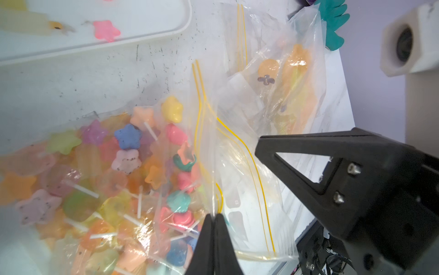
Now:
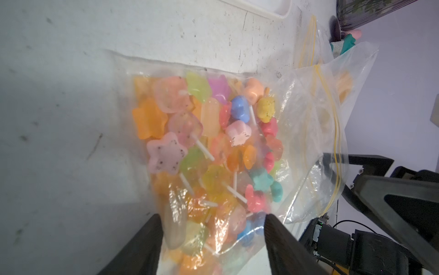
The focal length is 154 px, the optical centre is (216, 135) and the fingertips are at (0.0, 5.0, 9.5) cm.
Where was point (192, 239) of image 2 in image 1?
[96, 266]
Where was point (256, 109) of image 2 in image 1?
[156, 127]
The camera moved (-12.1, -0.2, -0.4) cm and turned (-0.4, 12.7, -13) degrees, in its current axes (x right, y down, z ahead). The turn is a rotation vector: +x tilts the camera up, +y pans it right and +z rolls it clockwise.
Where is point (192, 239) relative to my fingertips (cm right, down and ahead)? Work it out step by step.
In image 1: (96, 266)
Lens distortion: small
Corrected for the turn = (96, 266) rotated by (0.4, -12.7, 13) degrees = (-8, 257)
Shift in x = -8 - 192 = -200 px
Pixels from centre = -8 - 216 = -224 px
Depth = (focal length * move right - pixels from centre * move ahead) / shift = (154 * (-12.1) - (-224) * (-0.4)) / (-200) = (-1863.4 - 89.6) / (-200) = -1953 / (-200) = 9.8 cm
Right of the camera: about -1.5 cm
Down from the camera: about 6.1 cm
Offset = (right, down, depth) - fingertips = (-1.5, 6.1, 9.8) - (0.0, 5.0, 9.5) = (-1.5, 1.1, 0.3) cm
Between the fingers? maybe
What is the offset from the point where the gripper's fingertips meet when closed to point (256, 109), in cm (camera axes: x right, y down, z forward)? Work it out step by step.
In image 1: (156, 127)
Lens distortion: small
Corrected for the turn = (156, 127) rotated by (0.4, -12.7, 13) degrees = (117, 106)
Shift in x = 117 - 256 = -139 px
Pixels from centre = 117 - 216 = -99 px
Depth = (focal length * move right - pixels from centre * move ahead) / shift = (154 * (-12.1) - (-99) * (-0.4)) / (-139) = (-1863.4 - 39.6) / (-139) = -1903 / (-139) = 13.7 cm
Right of the camera = (x - centre x) * depth / focal length = (256 - 216) * 13.7 / 154 = 3.6 cm
Down from the camera = (y - centre y) * depth / focal length = (109 - 135) * 13.7 / 154 = -2.3 cm
Offset = (right, down, depth) - fingertips = (3.6, -2.3, 13.7) - (0.0, 5.0, 9.5) = (3.6, -7.3, 4.2) cm
Between the fingers? no
